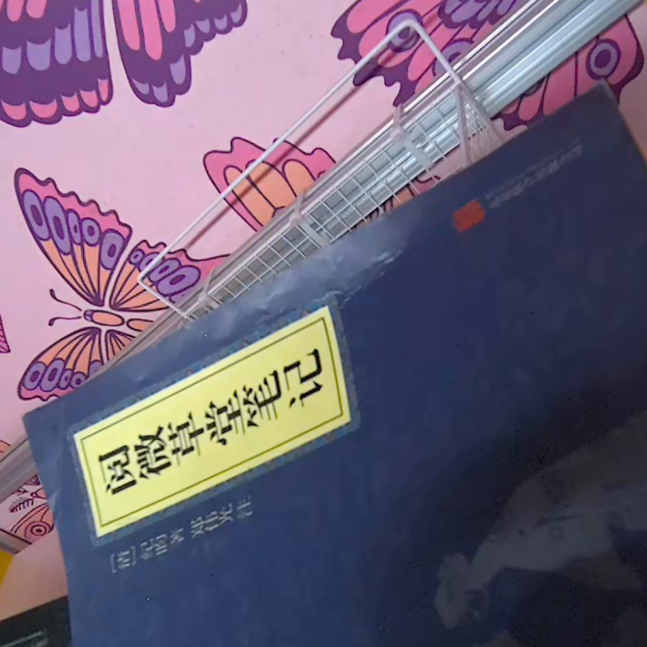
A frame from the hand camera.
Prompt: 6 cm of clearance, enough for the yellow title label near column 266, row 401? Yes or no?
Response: yes

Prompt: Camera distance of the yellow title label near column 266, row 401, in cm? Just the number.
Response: 13.9

